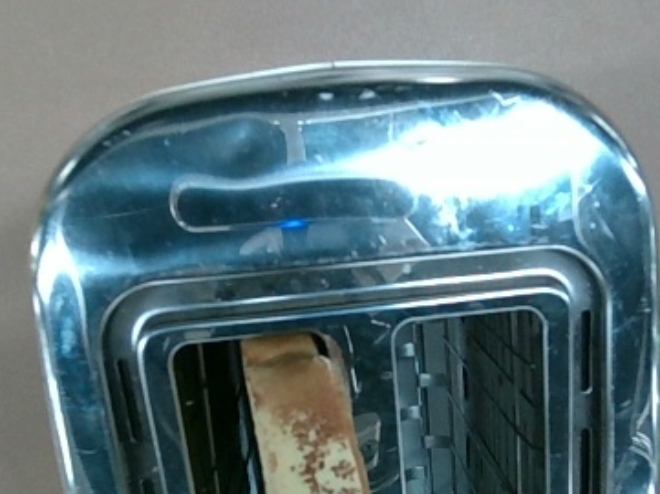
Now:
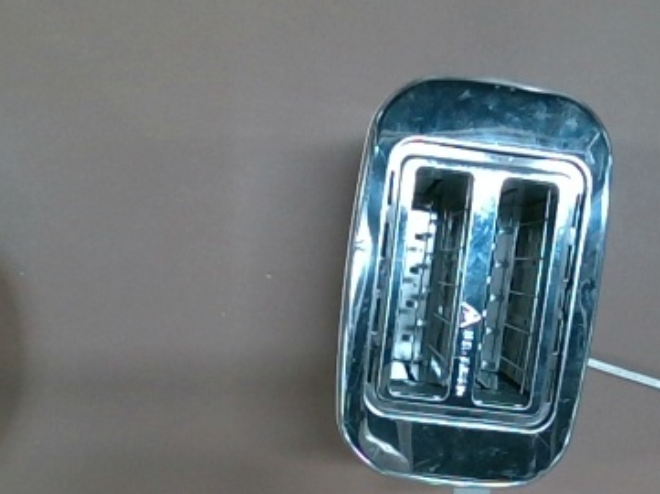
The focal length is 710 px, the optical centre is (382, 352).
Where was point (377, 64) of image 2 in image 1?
[143, 15]
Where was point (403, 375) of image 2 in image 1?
out of view
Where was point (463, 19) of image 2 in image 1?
out of view
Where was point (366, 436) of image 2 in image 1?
out of view
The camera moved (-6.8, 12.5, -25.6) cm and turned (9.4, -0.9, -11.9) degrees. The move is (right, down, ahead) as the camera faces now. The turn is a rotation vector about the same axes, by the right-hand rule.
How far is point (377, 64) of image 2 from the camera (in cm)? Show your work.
Same point in image 1: (143, 15)
Lens distortion: small
With the camera's turn undone = (143, 15) rotated by (-9.4, 0.9, 11.9) degrees = (228, 112)
Parallax in x = 228 − 377 = -149 px
Pixels from centre = 228 − 382 = -154 px
Depth = (focal length × move right − pixels from centre × move ahead) ÷ parallax = (710 × (-6.8) − (-154) × (-25.6)) ÷ (-149) = (-4828 − 3942.4) ÷ (-149) = -8770.4 ÷ (-149) = 58.9 cm
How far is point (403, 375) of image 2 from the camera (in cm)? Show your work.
Same point in image 1: out of view, so can't triangulate
Depth ≈ 54.5 cm
